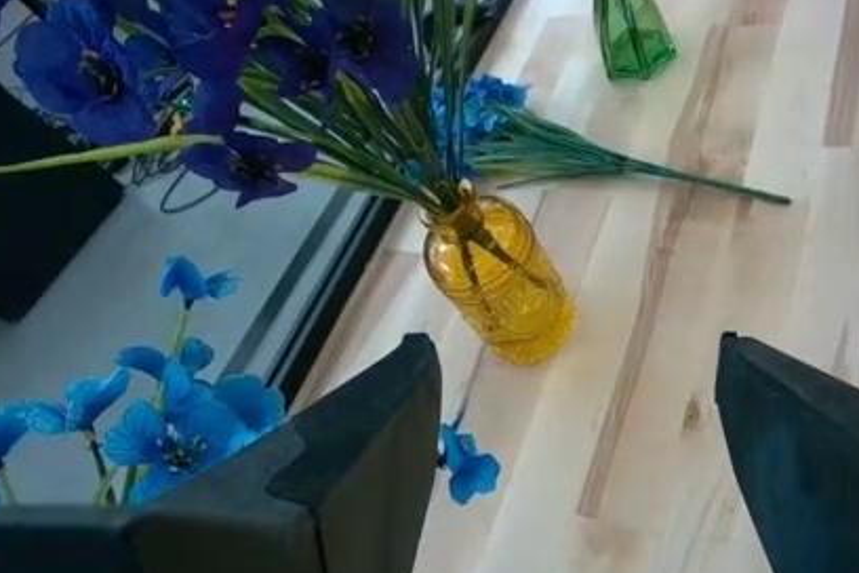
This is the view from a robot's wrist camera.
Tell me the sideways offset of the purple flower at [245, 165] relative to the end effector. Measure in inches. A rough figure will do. 3 to the left
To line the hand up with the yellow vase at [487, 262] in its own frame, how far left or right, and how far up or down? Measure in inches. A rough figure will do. 1 to the left; 3 down
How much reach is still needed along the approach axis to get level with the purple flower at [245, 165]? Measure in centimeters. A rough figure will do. 9
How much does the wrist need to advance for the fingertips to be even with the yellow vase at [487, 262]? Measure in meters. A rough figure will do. 0.25
